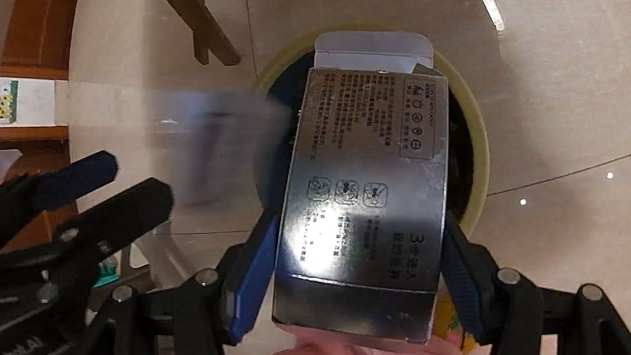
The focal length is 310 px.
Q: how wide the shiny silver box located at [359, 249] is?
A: Roughly 0.058 m.
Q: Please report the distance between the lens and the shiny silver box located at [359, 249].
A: 0.101 m.
